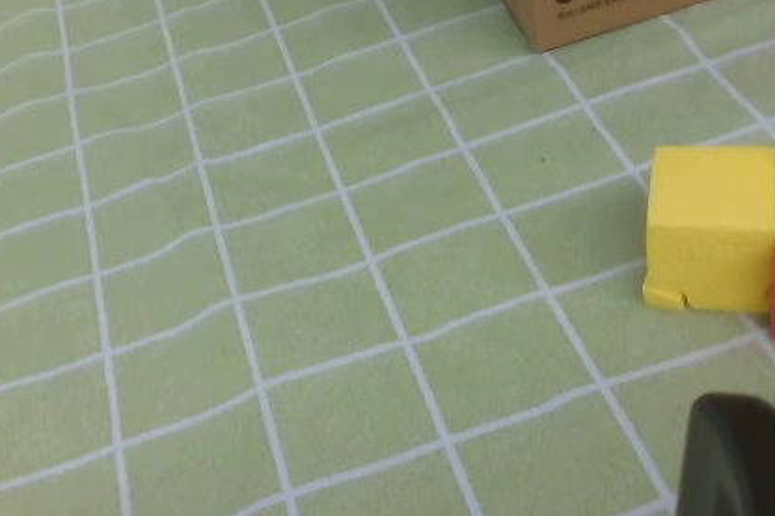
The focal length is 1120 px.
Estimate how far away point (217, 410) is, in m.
0.373
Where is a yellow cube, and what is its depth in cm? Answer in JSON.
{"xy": [712, 194], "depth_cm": 34.6}
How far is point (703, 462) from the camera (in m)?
0.105
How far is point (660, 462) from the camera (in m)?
0.324
